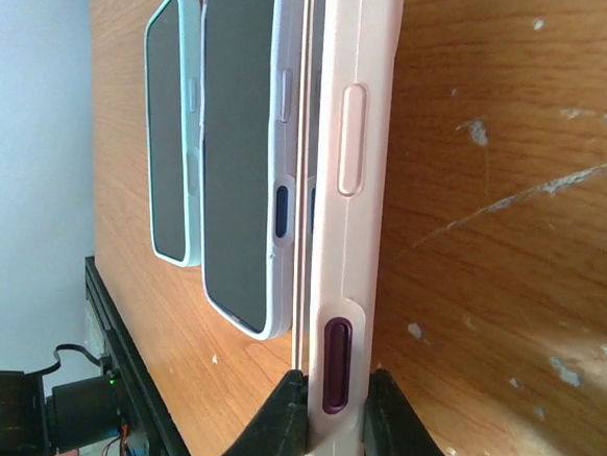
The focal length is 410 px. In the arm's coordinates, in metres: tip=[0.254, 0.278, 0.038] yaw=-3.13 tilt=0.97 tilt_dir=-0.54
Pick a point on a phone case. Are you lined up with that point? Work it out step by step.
Phone case: at (362, 25)
Going straight down, the gripper lands at: (424, 358)
Offset right in the image ≈ 0.025 m (as if seen from straight overhead; perspective puts the point's pixel left of the landing spot)
Offset up in the image ≈ 0.069 m
Image right, in the arm's axes = (cos(yaw), sin(yaw)) = (cos(-3.13), sin(-3.13)) = (-1.000, -0.012)
Image up, in the arm's axes = (-sin(yaw), cos(yaw)) = (0.012, -1.000)
Move = offset right * image right + offset up * image up = 0.025 * (-1.000, -0.012) + 0.069 * (0.012, -1.000) = (-0.024, -0.069) m
New position = tip + move = (0.254, 0.278) + (-0.024, -0.069) = (0.230, 0.209) m
Length of the move = sqrt((-0.024)^2 + (-0.069)^2) = 0.073 m
Lined up (within 0.02 m)? 0.073 >= 0.02, so no
